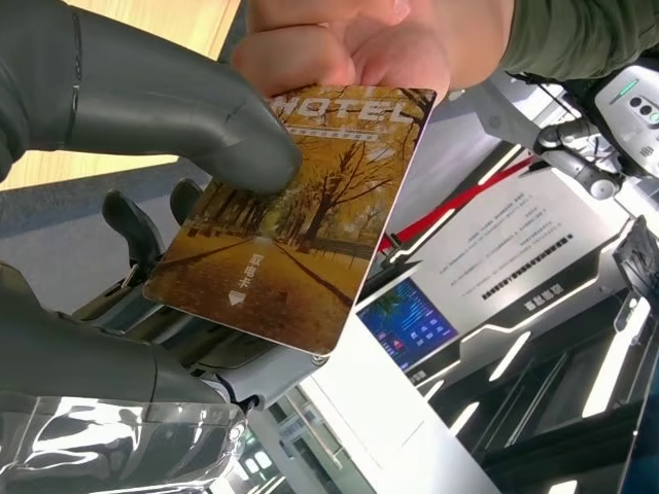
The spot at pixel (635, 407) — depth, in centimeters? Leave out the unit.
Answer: 325.5
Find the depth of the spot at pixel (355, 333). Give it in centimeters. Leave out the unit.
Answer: 356.1
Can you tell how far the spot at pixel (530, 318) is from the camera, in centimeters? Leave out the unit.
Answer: 610.6
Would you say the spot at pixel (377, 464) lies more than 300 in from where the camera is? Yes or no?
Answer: no
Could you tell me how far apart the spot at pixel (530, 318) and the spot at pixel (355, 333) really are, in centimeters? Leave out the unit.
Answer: 354.9
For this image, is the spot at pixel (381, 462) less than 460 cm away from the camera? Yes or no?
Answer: yes
